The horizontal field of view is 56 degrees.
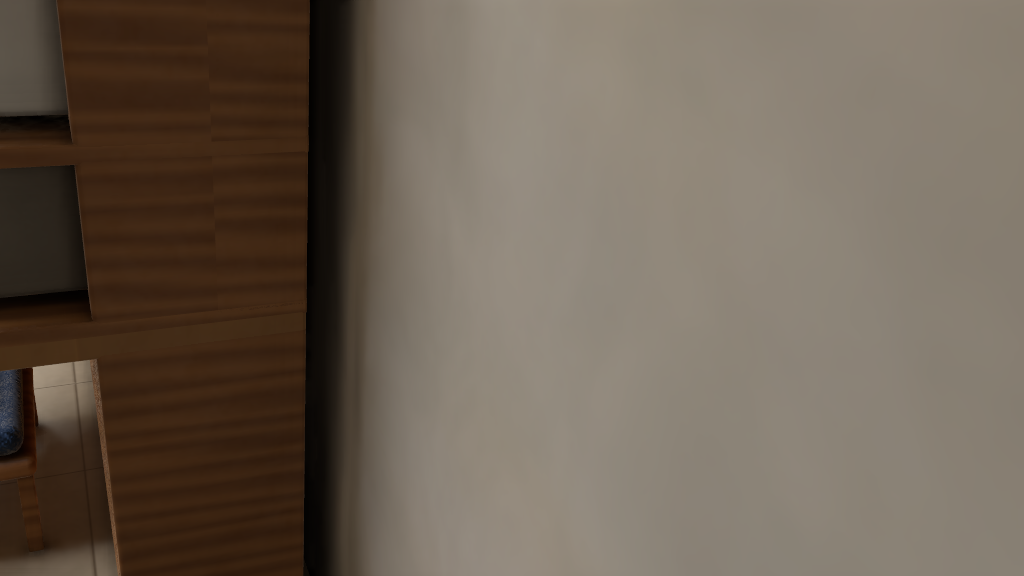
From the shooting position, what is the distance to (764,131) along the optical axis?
2.336ft

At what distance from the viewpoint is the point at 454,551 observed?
1445 mm

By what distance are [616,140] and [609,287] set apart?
0.469 feet

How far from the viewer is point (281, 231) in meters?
1.715

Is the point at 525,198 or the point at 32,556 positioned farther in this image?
the point at 32,556

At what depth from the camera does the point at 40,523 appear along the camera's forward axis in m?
2.438

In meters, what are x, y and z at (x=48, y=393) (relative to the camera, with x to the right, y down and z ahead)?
(-1.459, 0.332, 3.044)

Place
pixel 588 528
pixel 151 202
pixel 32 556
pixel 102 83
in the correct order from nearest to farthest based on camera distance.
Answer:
pixel 588 528, pixel 102 83, pixel 151 202, pixel 32 556

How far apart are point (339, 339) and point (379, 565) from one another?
447 millimetres

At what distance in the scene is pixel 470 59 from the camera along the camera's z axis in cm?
119.1

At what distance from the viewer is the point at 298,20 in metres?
1.551

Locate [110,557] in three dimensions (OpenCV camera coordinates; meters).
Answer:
(-1.030, 0.691, 2.479)

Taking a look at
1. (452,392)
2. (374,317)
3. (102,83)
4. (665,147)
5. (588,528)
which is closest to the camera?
(665,147)

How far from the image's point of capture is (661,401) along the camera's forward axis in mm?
879

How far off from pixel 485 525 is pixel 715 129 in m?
0.738

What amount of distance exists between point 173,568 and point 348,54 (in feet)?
3.614

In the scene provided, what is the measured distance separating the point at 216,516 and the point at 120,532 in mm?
181

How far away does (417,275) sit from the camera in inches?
57.56

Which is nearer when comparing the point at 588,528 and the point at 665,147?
the point at 665,147

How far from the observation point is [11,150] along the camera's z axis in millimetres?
1466

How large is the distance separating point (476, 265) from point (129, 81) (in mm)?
662

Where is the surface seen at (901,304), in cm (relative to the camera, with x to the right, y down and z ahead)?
(24.6, 1.0, 61.2)
